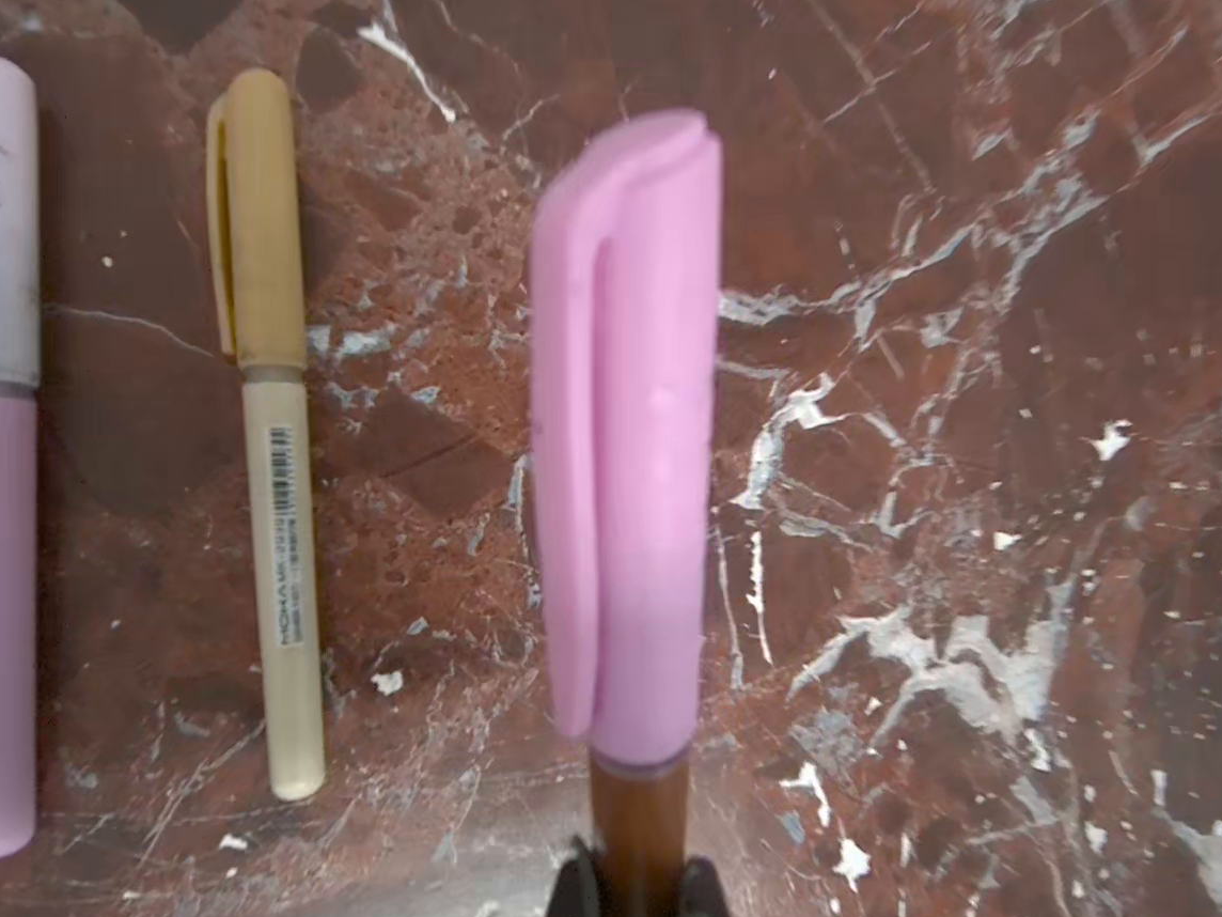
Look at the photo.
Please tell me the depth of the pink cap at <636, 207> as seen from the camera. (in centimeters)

5.6

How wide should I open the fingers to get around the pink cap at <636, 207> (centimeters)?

1.5

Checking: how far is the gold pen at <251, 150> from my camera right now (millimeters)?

148

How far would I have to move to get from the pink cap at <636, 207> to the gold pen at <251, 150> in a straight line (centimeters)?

13.0

